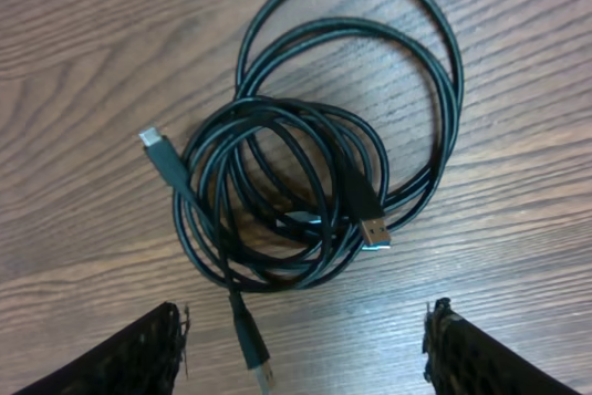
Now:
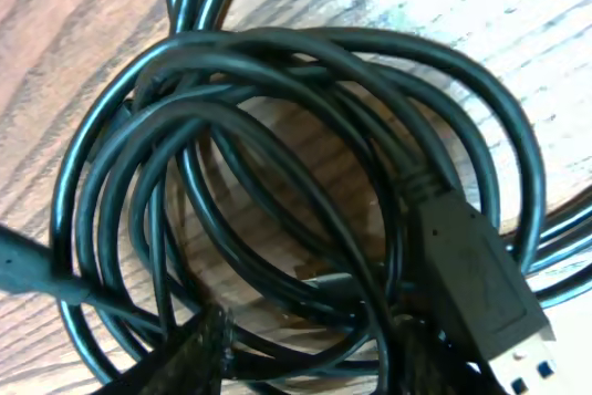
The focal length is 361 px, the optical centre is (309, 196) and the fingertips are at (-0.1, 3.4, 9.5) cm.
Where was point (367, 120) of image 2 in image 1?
[328, 140]
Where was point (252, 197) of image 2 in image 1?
[262, 172]
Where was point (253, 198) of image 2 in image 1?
[262, 173]
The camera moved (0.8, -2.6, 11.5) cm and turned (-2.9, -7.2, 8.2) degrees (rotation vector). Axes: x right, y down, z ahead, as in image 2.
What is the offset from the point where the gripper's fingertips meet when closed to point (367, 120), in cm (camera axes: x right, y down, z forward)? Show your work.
In image 1: (328, 140)
Lens distortion: too large to triangulate
Depth ≈ 8.2 cm
Right of the camera = (x - centre x) · depth / focal length = (367 - 309) · 8.2 / 361 = 1.3 cm
Down from the camera = (y - centre y) · depth / focal length = (120 - 196) · 8.2 / 361 = -1.7 cm
From the fingertips = (right, down, depth) - fingertips = (1.3, -1.7, 8.2) - (-0.1, 3.4, 9.5) = (1.4, -5.1, -1.3) cm
Is that point where the fingertips would close? no
